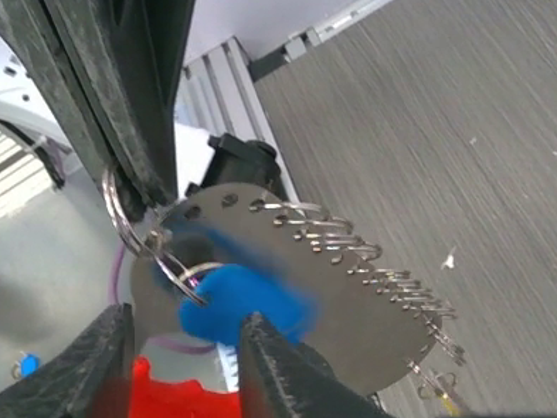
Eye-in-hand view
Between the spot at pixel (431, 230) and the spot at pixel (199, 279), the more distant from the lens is the spot at pixel (431, 230).
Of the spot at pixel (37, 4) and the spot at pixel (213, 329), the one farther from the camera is the spot at pixel (213, 329).
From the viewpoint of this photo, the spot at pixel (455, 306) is 52.6 cm away.
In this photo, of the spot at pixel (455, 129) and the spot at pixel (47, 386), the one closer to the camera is the spot at pixel (47, 386).
